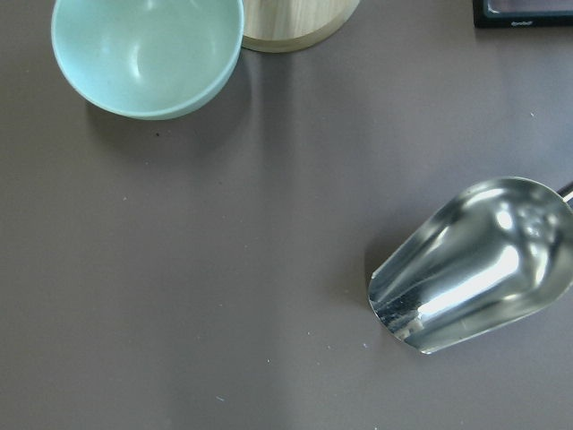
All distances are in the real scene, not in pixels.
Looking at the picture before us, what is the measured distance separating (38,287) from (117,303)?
2.60 inches

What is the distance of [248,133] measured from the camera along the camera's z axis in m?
0.335

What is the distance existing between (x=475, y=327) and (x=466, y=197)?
9.4 cm

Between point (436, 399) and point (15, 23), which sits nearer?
point (436, 399)

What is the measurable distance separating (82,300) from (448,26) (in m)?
0.368

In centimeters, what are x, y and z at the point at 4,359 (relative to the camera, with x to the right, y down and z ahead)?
(-22.4, 11.6, 32.6)

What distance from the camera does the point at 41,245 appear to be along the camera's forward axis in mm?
332

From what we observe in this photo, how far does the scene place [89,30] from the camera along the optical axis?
0.310 metres

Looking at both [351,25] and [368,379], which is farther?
[351,25]

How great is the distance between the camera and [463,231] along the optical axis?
29.6cm

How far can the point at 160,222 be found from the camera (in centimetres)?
33.1

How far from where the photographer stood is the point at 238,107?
33.7cm

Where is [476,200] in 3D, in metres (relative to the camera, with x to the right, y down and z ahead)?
(0.135, -0.010, 0.295)

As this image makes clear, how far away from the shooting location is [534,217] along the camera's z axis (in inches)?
11.49

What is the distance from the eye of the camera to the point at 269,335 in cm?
32.2

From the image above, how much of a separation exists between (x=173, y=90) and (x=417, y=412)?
0.314 meters

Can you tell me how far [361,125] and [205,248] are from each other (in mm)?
159

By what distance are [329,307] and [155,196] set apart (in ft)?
0.540

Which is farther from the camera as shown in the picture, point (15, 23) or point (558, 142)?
point (15, 23)

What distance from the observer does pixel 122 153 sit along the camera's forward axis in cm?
33.7

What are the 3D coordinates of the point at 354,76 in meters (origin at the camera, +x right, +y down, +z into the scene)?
(0.055, -0.111, 0.336)
